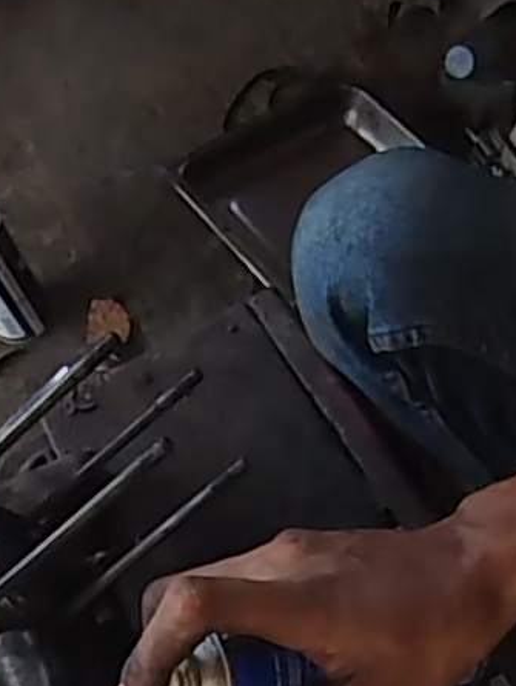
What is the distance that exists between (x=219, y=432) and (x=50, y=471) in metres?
0.101

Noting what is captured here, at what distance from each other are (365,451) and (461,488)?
2.38 inches

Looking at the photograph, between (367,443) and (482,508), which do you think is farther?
(367,443)

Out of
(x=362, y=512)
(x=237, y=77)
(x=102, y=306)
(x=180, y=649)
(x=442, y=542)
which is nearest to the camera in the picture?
(x=180, y=649)

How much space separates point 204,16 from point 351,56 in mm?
200

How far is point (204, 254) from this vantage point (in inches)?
38.16

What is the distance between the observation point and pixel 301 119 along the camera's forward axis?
3.269 ft

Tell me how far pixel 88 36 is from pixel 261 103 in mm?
276

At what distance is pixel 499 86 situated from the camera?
97.6cm

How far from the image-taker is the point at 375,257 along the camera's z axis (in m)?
0.404

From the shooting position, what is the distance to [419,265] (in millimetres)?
398

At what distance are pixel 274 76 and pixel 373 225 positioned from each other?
28.84 inches

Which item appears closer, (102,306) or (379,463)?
(379,463)

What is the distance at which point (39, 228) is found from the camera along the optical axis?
3.472 feet

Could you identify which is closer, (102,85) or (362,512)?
(362,512)

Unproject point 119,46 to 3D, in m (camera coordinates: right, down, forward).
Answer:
(-0.167, -0.361, 1.108)

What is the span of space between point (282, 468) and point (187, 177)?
51.3cm

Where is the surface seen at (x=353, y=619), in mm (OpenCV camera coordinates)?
(35, 101, 317)

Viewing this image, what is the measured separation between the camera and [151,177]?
1.048 m

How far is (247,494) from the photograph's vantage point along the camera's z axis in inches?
20.60

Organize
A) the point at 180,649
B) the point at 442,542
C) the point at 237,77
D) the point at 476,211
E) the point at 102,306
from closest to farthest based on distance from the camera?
the point at 180,649 < the point at 442,542 < the point at 476,211 < the point at 102,306 < the point at 237,77

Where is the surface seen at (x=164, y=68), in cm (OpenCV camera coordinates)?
(-11.2, -33.3, 109.6)

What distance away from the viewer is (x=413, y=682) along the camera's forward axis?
1.062ft
